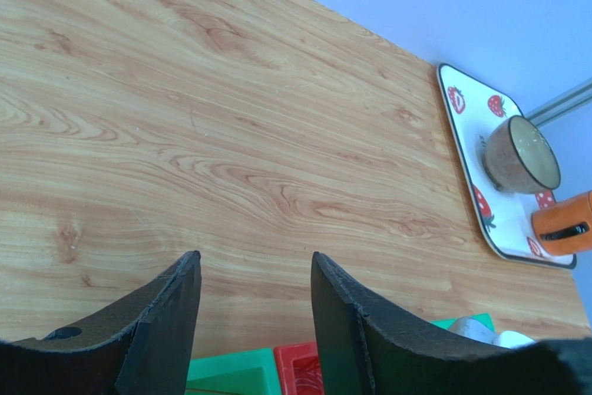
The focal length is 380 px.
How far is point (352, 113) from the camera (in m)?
0.505
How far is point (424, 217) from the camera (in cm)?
49.9
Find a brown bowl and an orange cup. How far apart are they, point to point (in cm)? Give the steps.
Brown bowl: at (520, 163), depth ≈ 55.3 cm
Orange cup: at (575, 226), depth ≈ 57.0 cm
Offset in the image plane ≈ 13.3 cm
Depth offset = 57.0 - 55.3 = 1.7 cm
Total distance = sqrt(offset in the image plane^2 + depth offset^2) = sqrt(13.3^2 + 1.7^2) = 13.4 cm
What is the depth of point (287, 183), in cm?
40.1
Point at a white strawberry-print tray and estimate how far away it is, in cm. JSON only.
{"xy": [478, 107], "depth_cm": 69.7}
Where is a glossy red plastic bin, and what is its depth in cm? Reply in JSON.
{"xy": [297, 361], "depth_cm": 24.5}
